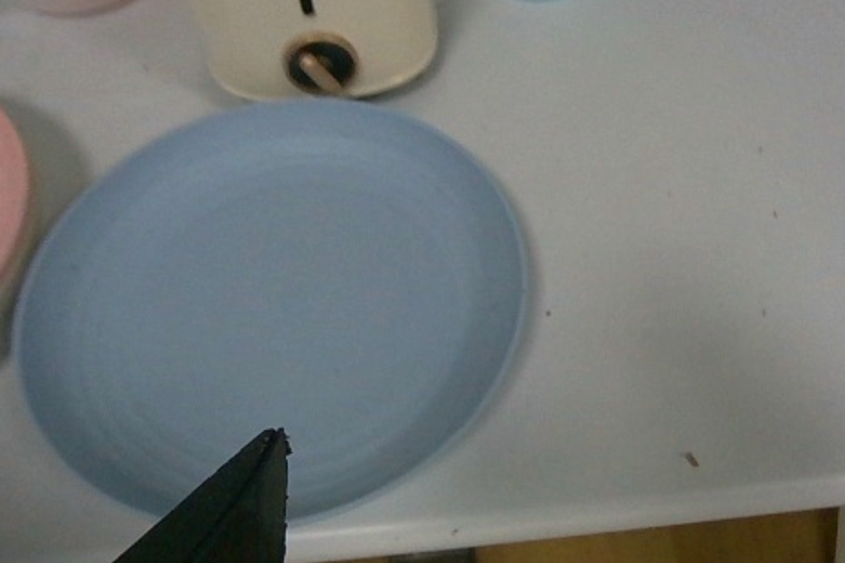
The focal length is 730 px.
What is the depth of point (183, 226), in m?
0.371
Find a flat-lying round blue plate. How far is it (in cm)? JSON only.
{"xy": [303, 266], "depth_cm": 36.2}
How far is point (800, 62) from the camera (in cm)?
46.5
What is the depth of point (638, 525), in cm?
30.7
